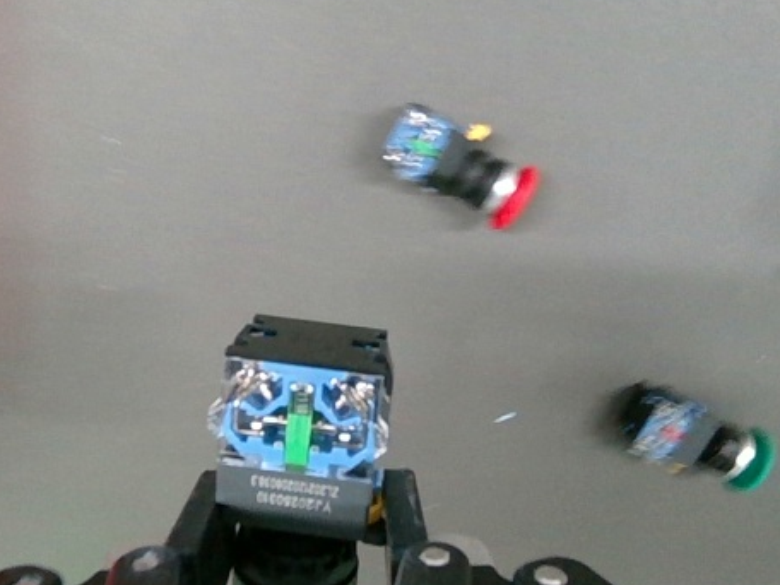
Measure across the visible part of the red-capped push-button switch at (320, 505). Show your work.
Physical size: about 3.6 cm
Edge pixels: (213, 498), (382, 510)
Size in pixels = sqrt((382 - 213)^2 + (510 - 498)^2) = 169 px
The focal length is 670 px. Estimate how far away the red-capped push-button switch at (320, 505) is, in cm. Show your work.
Distance = focal length * physical size / size in pixels = 670 * 3.6 / 169 = 14.3 cm
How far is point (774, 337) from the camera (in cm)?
38.3
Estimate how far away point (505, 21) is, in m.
0.33
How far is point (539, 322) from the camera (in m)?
0.38
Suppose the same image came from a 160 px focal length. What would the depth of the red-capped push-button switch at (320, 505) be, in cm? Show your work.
Distance = focal length * physical size / size in pixels = 160 * 3.6 / 169 = 3.4 cm
